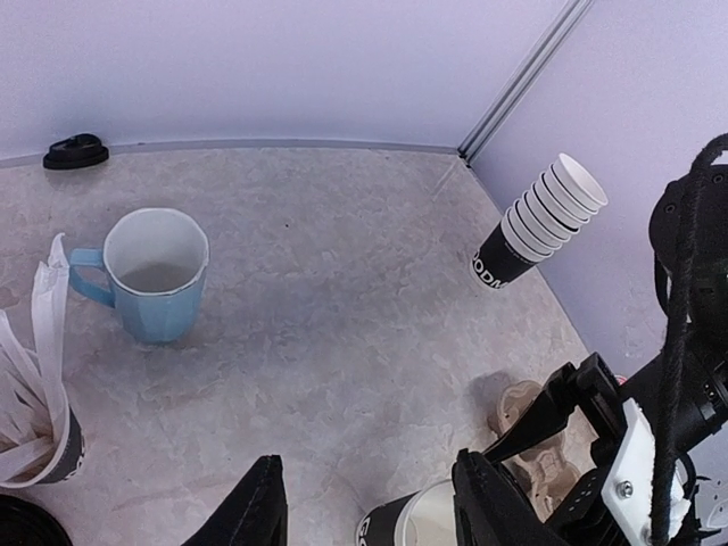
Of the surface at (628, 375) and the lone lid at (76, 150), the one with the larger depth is the surface at (628, 375).
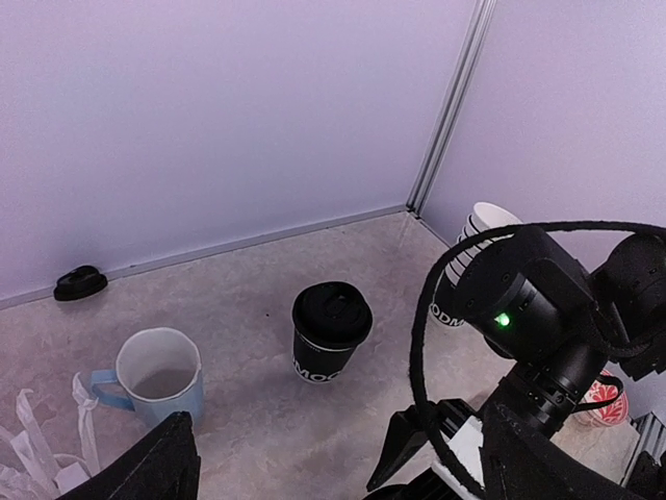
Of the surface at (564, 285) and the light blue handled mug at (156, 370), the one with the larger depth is the light blue handled mug at (156, 370).
